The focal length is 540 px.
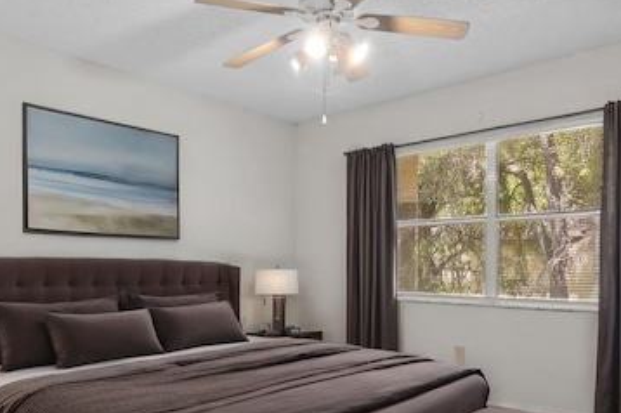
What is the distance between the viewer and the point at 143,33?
372cm

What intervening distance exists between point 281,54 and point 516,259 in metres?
2.44

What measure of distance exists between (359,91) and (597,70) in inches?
71.8

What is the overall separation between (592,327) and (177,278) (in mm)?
3207

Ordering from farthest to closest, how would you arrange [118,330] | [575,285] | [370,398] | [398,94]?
[398,94] > [575,285] > [118,330] > [370,398]

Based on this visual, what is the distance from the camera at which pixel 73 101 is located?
412cm

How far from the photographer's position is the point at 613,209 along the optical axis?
12.6 feet

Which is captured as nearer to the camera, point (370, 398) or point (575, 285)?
point (370, 398)

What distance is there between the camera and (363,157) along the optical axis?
5.22 m

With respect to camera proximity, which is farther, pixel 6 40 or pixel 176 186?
pixel 176 186

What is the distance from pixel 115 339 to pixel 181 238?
154 cm

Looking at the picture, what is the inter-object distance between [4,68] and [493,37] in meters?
3.31

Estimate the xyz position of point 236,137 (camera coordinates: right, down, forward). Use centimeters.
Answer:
(-72, -65, 534)

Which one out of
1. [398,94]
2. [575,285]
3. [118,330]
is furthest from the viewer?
[398,94]

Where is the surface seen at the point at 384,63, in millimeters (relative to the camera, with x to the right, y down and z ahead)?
(552, -1064, 4253)

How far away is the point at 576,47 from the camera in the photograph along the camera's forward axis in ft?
13.2

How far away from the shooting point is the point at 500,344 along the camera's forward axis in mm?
4338

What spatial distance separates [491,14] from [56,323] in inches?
128

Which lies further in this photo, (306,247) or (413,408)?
(306,247)

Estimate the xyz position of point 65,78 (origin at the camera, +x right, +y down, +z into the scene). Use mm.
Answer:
(-1809, -925, 4078)

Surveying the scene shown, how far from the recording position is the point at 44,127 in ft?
12.9

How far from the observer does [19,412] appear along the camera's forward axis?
2336mm

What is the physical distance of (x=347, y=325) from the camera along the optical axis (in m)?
5.15
